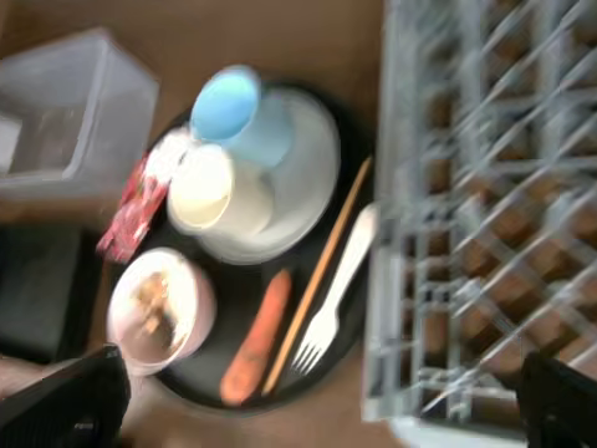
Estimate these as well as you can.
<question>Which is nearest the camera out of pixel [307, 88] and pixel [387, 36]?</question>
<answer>pixel [387, 36]</answer>
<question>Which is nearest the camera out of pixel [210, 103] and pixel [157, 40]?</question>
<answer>pixel [210, 103]</answer>
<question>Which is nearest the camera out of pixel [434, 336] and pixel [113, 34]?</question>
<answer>pixel [434, 336]</answer>
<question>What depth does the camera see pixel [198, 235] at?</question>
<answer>47.8 cm</answer>
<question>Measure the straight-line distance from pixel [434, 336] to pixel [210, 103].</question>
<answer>29.8 cm</answer>
